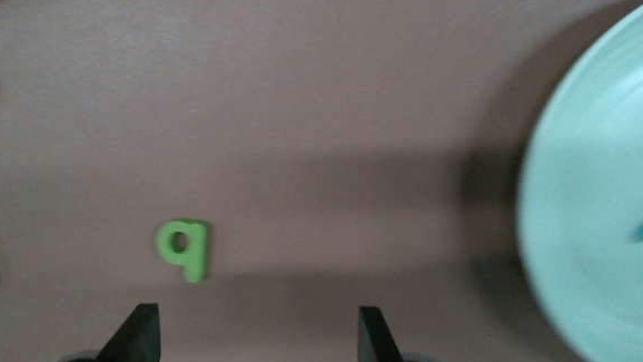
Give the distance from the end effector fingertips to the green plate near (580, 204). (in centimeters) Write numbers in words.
Seventeen centimetres.
